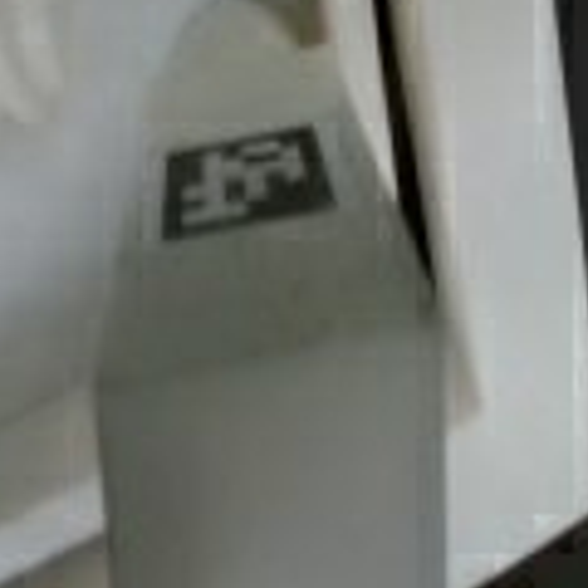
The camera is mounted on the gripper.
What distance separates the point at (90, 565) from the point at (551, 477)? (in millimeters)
88
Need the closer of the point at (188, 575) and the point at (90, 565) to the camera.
point at (188, 575)
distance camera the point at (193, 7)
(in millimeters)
151
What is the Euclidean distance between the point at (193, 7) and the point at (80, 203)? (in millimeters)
33
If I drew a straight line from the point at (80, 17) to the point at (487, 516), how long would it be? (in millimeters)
95
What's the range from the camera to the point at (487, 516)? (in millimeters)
149
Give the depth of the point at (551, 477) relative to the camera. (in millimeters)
149
